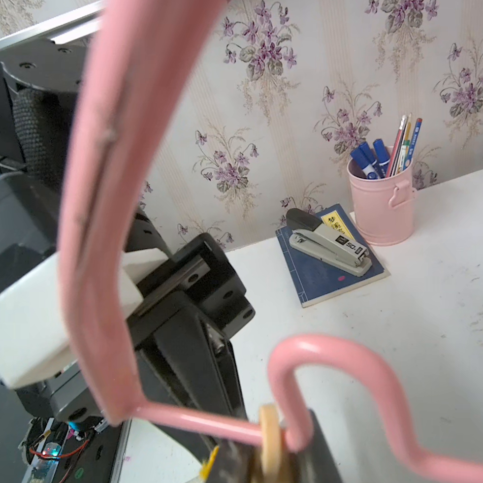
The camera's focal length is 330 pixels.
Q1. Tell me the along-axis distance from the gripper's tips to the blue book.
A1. 356 millimetres

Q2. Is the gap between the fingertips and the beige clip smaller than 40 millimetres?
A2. yes

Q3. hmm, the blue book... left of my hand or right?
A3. right

